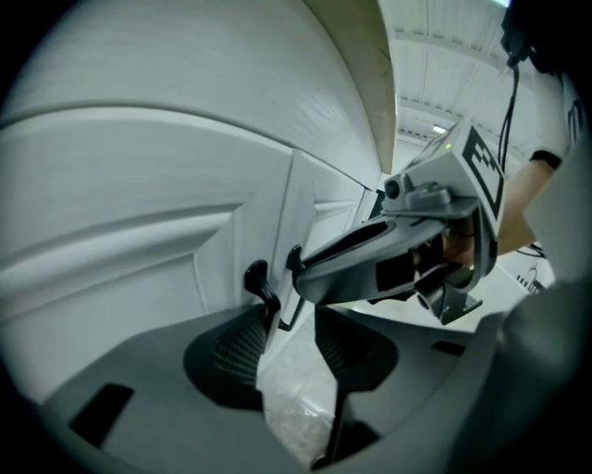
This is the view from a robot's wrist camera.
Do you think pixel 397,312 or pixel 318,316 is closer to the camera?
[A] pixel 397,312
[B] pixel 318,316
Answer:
B
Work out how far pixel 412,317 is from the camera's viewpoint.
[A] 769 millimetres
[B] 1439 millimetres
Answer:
A
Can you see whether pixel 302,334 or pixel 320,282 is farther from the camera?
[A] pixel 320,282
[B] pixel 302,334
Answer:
B
